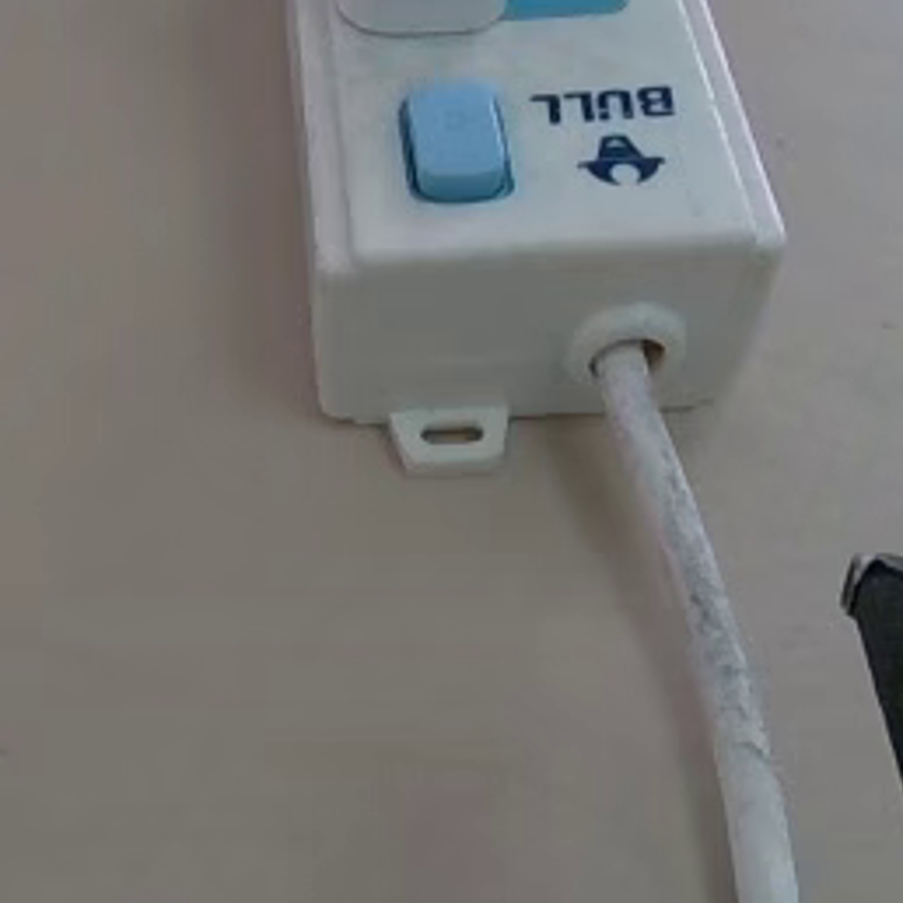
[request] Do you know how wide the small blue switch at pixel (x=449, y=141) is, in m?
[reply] ~0.012m
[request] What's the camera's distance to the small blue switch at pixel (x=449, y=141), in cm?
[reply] ~16.8cm
